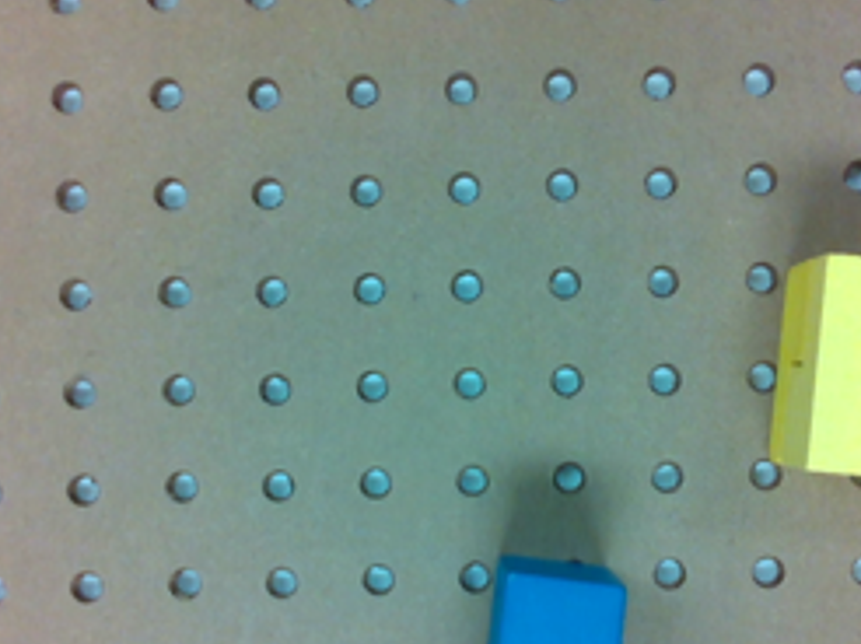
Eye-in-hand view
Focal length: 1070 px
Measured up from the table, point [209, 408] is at 0.0 centimeters.
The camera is 27.9 centimeters above the table.
